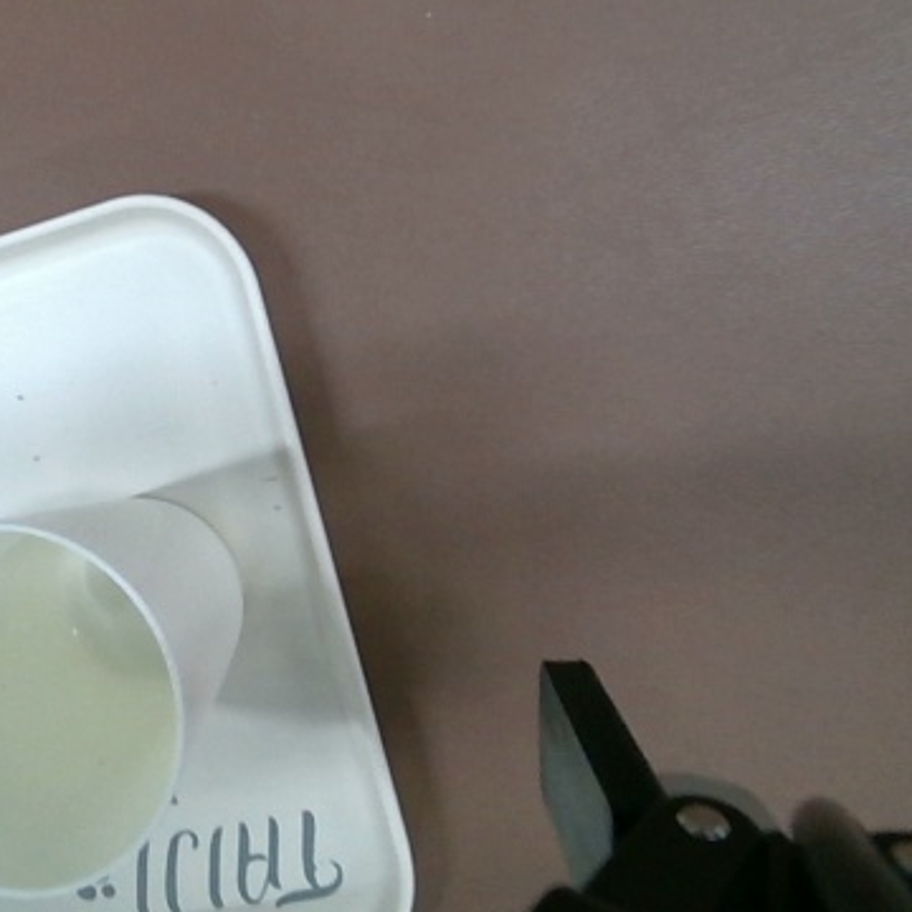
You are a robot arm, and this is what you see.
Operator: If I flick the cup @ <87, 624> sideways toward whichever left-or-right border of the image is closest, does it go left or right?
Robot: Left.
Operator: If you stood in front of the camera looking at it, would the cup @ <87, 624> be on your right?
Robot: Yes.
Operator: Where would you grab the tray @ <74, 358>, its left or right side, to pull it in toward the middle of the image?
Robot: Right.
